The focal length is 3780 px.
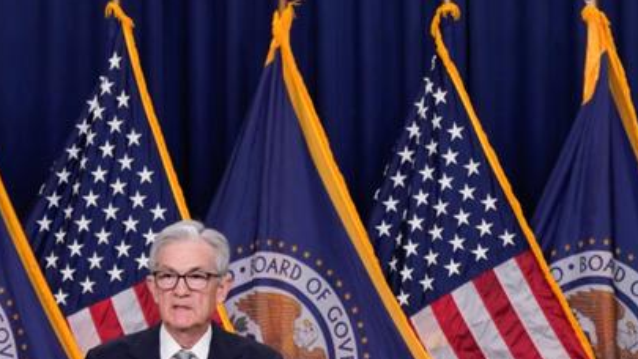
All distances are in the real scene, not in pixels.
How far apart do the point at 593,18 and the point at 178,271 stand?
5.06 metres

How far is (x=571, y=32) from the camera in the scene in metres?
16.0

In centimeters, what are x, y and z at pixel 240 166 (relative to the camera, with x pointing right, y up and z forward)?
(-30, 5, 1455)

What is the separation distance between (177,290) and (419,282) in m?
4.44

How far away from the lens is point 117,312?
1421cm

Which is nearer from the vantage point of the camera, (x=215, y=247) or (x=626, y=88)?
(x=215, y=247)

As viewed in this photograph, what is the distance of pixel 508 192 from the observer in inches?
573

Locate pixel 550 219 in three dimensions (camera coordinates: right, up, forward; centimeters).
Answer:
(90, -16, 1480)

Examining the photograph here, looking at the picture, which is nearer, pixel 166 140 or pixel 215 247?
pixel 215 247

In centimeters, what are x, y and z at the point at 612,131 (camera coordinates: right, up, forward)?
(114, 19, 1477)

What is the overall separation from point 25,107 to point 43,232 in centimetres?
133

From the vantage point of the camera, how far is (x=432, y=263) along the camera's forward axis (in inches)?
570

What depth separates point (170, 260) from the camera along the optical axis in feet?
33.2

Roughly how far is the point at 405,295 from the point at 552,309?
0.58 metres

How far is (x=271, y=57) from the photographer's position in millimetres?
14699

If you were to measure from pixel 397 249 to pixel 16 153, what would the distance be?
5.96ft

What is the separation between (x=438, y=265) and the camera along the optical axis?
14.5 m

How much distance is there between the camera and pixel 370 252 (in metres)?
14.3

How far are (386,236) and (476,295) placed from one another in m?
0.47

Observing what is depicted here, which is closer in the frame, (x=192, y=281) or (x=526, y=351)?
(x=192, y=281)

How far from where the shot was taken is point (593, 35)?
14.9 metres
